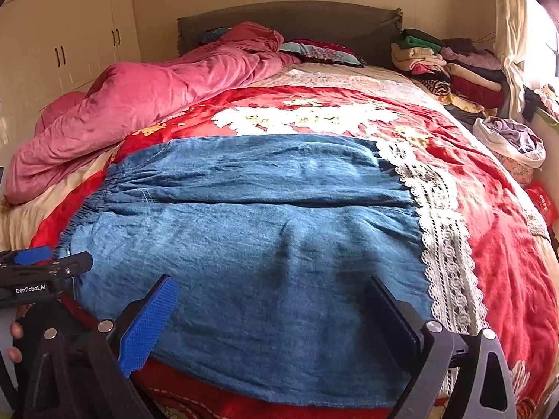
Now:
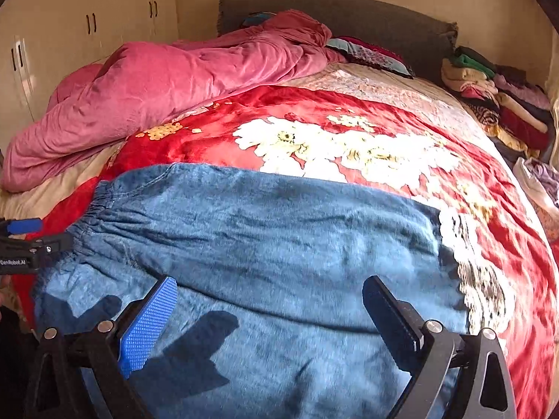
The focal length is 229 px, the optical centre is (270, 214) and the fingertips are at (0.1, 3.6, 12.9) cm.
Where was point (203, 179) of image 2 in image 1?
[195, 145]
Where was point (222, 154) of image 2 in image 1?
[205, 131]
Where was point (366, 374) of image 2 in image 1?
[334, 228]
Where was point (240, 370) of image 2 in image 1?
[238, 237]
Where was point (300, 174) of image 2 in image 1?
[264, 133]
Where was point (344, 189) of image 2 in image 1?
[296, 136]
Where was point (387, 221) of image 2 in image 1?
[330, 147]
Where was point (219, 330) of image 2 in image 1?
[220, 218]
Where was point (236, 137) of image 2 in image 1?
[214, 120]
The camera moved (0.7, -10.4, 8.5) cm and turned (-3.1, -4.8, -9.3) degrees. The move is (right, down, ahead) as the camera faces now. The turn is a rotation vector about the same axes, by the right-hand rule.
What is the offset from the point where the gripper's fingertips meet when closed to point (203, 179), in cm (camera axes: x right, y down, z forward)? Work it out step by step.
Same point in image 1: (195, 145)
Lens distortion: too large to triangulate
Depth ~ 25.9 cm
Right of the camera ~ -7.9 cm
Down from the camera ~ -4.1 cm
From the fingertips = (right, down, depth) - fingertips = (-7.9, -4.1, 25.9) - (0.1, 3.6, 12.9) = (-8.0, -7.7, 13.0) cm
Would closing now pinch that exact spot? no
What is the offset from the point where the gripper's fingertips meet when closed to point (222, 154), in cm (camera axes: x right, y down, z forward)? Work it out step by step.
Same point in image 1: (205, 131)
Lens distortion: too large to triangulate
Depth ~ 29.8 cm
Right of the camera ~ -6.5 cm
Down from the camera ~ -8.2 cm
From the fingertips = (right, down, depth) - fingertips = (-6.5, -8.2, 29.8) - (0.1, 3.6, 12.9) = (-6.6, -11.8, 16.9) cm
Would closing now pinch that exact spot? no
